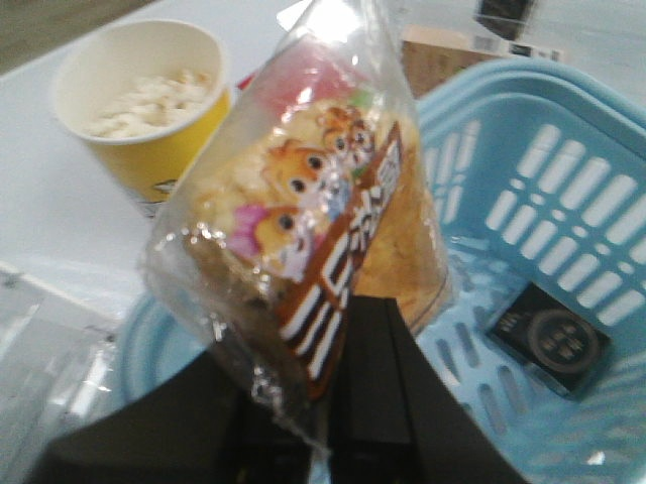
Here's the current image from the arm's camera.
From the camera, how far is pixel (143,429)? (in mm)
68 mm
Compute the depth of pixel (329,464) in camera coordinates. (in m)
0.079 m
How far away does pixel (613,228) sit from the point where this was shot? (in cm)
33.4 cm
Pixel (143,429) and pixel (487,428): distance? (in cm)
35.8 cm
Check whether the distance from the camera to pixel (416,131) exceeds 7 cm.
yes
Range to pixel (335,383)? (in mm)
90 mm
